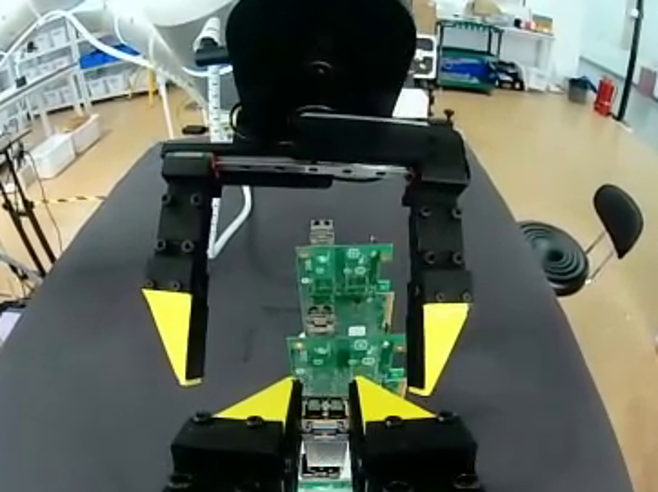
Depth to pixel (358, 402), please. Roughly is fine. Close to 0.10 meters.
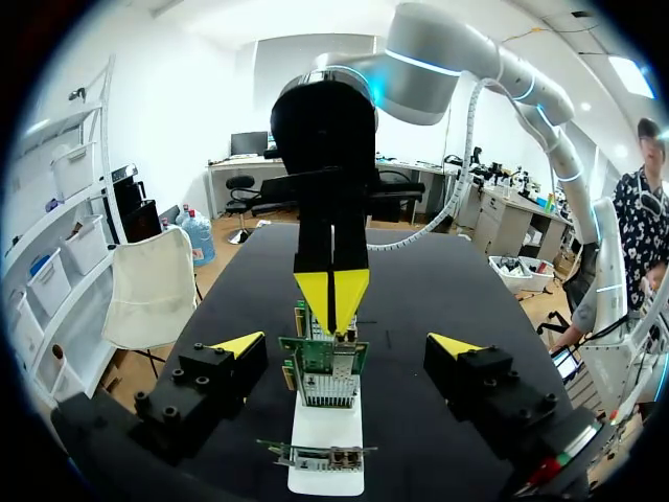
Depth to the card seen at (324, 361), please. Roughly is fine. Close to 0.16 meters.
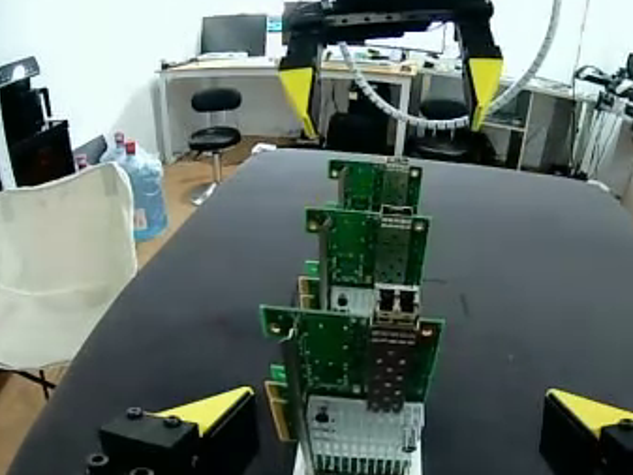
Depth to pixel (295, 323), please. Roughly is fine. Close to 0.14 meters.
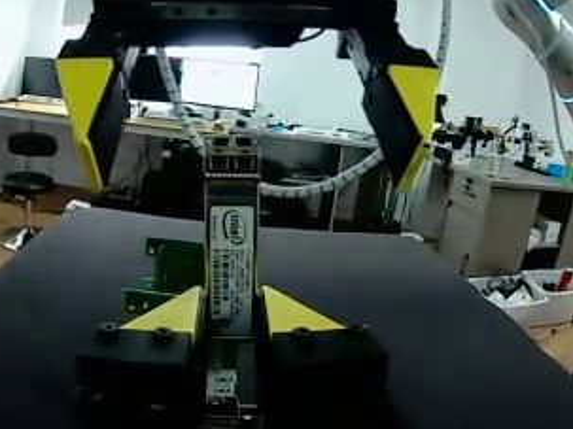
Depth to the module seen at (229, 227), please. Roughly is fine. Close to 0.11 meters.
